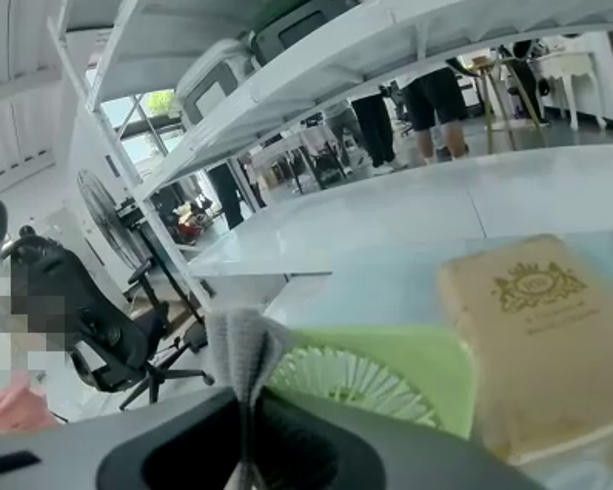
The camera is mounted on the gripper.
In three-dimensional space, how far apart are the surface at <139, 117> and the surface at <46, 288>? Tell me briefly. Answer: A string stretched from the surface at <139, 117> to the surface at <46, 288> would measure 473.1 centimeters.
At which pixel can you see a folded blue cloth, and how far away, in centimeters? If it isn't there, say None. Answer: None
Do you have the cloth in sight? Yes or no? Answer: yes
